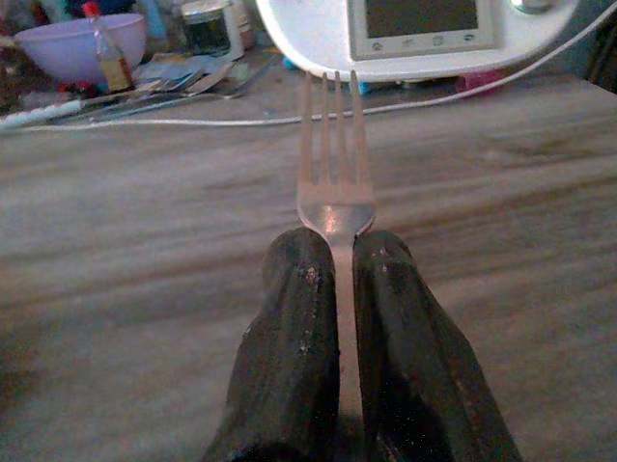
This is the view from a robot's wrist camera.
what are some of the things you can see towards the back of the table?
purple bowl, red-capped bottle, white device, white cable
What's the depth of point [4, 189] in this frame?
260 mm.
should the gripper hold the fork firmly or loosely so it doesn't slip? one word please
firmly
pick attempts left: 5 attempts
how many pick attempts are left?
there are 5 attempts left.
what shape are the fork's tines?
they're long, thin prongs that taper towards the tips.
